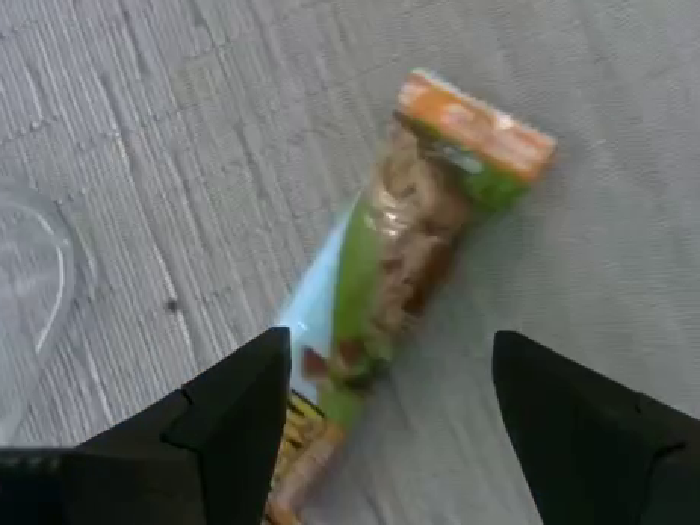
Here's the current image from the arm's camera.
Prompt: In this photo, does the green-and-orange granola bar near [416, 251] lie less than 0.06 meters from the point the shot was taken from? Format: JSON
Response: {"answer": false}

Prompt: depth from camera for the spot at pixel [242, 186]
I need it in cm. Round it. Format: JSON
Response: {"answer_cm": 14}

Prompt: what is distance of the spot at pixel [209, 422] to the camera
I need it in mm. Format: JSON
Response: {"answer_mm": 65}

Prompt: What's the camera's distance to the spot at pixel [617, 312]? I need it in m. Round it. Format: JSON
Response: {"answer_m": 0.13}

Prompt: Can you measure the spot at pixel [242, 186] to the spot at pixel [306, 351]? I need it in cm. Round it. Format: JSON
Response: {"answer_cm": 5}

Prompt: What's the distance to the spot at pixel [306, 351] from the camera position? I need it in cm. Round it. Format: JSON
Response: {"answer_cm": 12}

